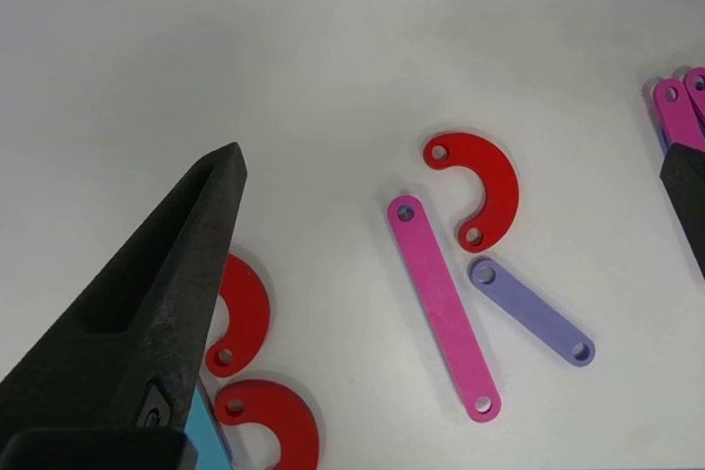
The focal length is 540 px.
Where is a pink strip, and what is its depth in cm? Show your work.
Position in the image: (408, 220)
Endpoints: (399, 198), (489, 420)
Span in pixels = √((489 - 399)² + (420 - 198)²) = 240 px
True span ≈ 13.1 cm
Distance = focal length × true span / span in pixels = 540 × 13.1 / 240 = 29.5 cm
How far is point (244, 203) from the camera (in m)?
0.292
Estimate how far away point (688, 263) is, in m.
0.323
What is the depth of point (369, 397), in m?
0.297
